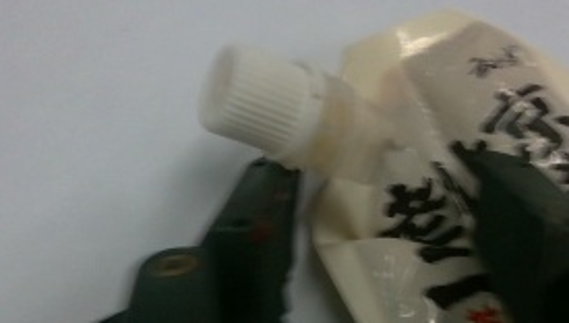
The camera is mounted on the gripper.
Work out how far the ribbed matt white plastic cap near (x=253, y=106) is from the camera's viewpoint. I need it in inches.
3.8 in
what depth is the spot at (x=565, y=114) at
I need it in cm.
8.7 cm
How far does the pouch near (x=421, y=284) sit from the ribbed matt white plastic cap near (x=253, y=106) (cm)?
4.9 cm
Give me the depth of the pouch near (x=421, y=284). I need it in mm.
81 mm
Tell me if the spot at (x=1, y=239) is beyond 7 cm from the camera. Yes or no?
Yes
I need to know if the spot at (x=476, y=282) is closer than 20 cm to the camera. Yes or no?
Yes
